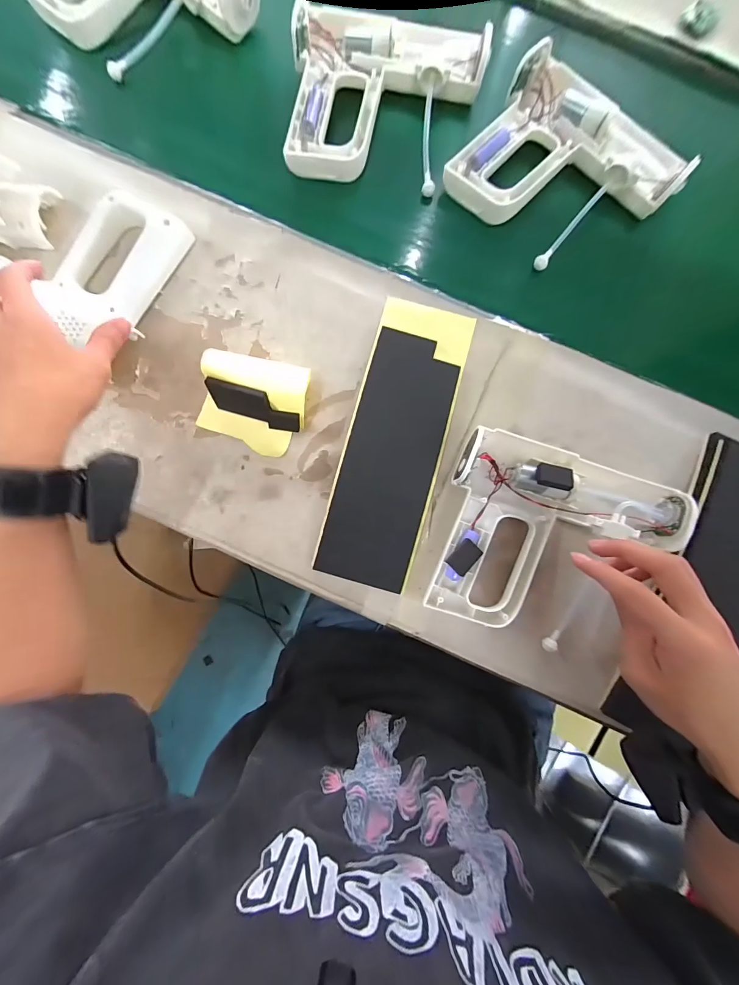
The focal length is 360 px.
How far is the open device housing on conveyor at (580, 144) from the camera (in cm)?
39.0
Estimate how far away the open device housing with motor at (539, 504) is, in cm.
34.7
